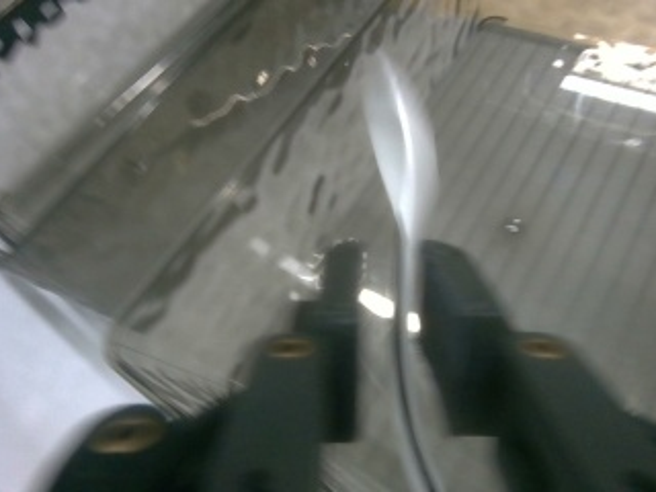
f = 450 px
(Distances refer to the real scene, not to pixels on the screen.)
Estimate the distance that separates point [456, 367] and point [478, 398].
Approximately 0.7 centimeters.
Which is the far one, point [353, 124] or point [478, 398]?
I think point [353, 124].
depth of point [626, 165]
It's 19.9 centimeters away.
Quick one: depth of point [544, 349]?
That's 6.7 centimeters.
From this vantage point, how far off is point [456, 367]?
That's 7.7 centimeters.
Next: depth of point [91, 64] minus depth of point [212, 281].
Estimated 13.5 centimeters.
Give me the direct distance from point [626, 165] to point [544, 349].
About 17.7 centimeters apart.
